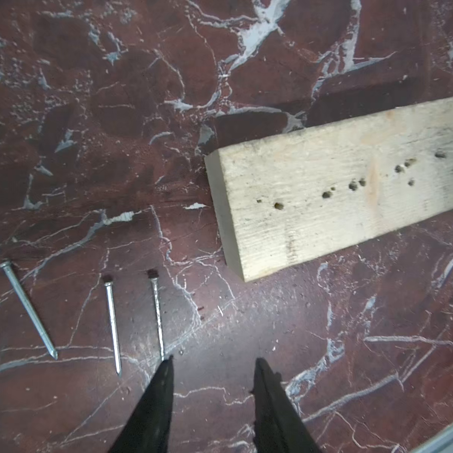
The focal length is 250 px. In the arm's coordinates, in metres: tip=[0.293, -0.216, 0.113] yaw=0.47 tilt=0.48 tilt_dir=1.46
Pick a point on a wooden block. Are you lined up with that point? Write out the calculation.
Wooden block: at (315, 189)
Where the gripper would land: (176, 287)
Offset right in the picture ≈ 0.086 m
Offset up in the picture ≈ 0.066 m
Picture right, in the arm's axes = (cos(yaw), sin(yaw)) = (cos(0.47), sin(0.47)) = (0.892, 0.453)
Picture up, in the arm's axes = (-sin(yaw), cos(yaw)) = (-0.453, 0.892)
Move = offset right * picture right + offset up * picture up = 0.086 * (0.892, 0.453) + 0.066 * (-0.453, 0.892) = (0.047, 0.098) m
Goal = tip + move = (0.293, -0.216) + (0.047, 0.098) = (0.340, -0.118) m
Distance to move = sqrt(0.047^2 + 0.098^2) = 0.109 m
Lined up (within 0.02 m)? 0.109 >= 0.02, so no
